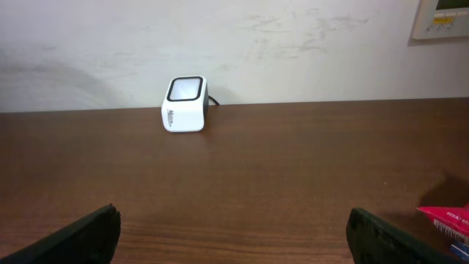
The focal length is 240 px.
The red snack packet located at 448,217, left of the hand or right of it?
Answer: Right
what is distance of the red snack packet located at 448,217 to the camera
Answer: Approx. 0.225m
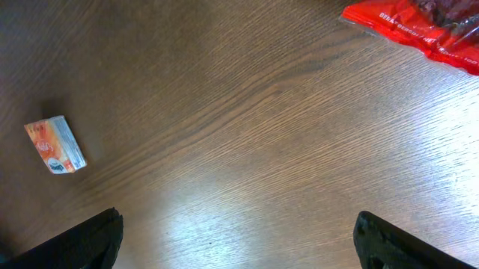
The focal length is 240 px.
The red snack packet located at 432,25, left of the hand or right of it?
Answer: Right
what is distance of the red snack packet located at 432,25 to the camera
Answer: Approx. 0.131m
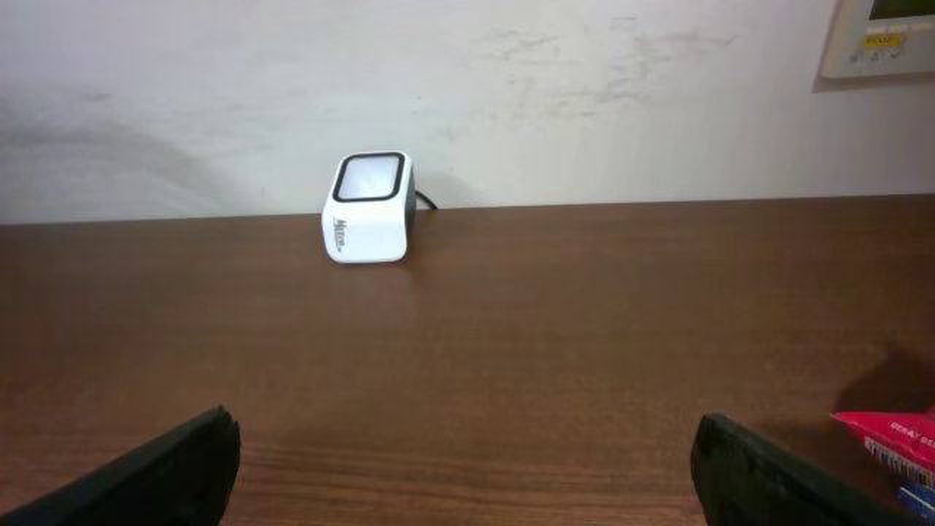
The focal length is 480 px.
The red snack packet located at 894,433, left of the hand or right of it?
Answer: Right
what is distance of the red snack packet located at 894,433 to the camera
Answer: Approx. 0.225m
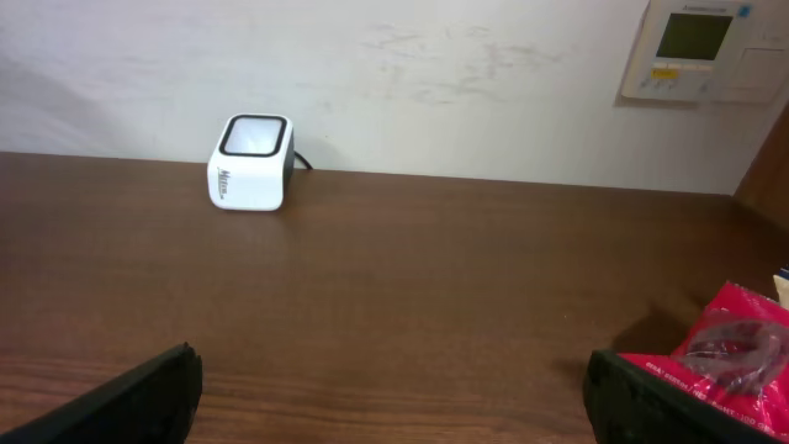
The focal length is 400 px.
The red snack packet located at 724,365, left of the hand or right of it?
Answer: Right
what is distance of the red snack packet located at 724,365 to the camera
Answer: Approx. 0.235m
